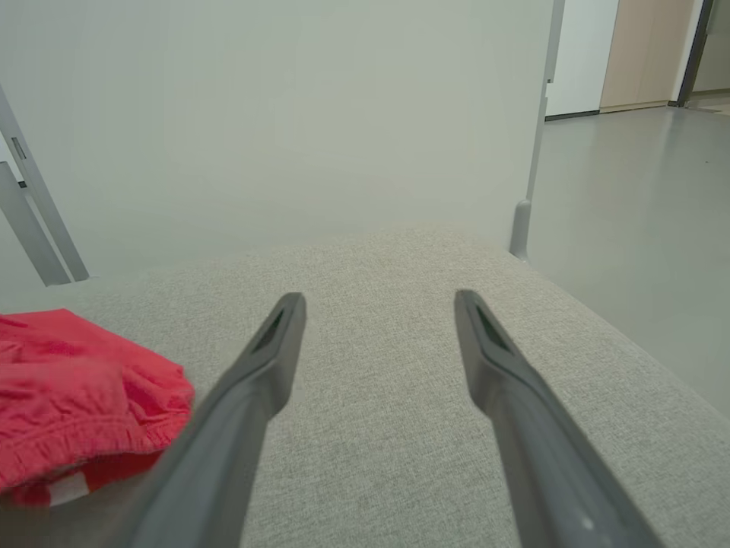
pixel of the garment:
(23, 389)
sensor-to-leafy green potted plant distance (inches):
no leafy green potted plant in this image
